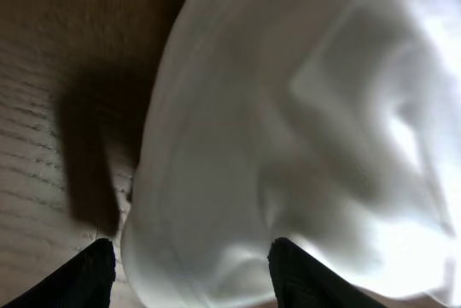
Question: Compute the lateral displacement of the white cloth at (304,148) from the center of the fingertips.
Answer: 0.039 meters right.

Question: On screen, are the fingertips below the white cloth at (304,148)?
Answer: Yes.

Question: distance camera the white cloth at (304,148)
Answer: ~0.094 meters.

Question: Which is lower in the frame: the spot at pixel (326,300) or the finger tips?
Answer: The spot at pixel (326,300).

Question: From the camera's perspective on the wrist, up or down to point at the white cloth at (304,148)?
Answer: Up.

